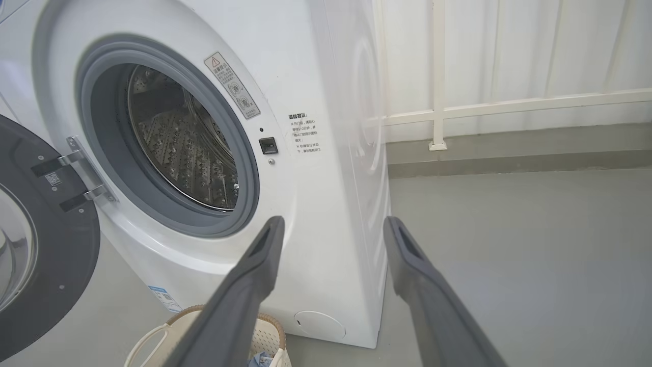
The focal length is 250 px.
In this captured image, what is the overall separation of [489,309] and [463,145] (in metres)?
0.658

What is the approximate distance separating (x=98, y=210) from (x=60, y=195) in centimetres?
7.9

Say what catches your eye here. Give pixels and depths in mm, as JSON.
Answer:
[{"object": "white railing", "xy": [509, 105], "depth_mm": 851}]

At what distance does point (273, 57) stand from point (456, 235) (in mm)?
661

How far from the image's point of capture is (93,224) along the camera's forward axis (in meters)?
0.443

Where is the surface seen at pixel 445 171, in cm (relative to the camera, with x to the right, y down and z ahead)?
(44.0, -3.6, 92.4)

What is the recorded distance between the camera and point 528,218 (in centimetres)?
67.9

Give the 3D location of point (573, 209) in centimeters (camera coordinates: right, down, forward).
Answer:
(68.0, 7.8, 66.7)

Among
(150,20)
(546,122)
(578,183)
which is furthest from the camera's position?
(546,122)

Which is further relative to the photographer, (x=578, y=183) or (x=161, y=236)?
(x=578, y=183)

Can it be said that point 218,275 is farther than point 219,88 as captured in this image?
Yes

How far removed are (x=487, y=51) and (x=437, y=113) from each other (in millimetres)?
243

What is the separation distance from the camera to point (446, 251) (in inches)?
25.52

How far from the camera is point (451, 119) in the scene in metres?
1.016

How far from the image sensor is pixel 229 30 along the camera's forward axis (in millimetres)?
236

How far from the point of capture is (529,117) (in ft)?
3.110

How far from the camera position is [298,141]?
0.272 m

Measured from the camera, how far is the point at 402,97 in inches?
37.48
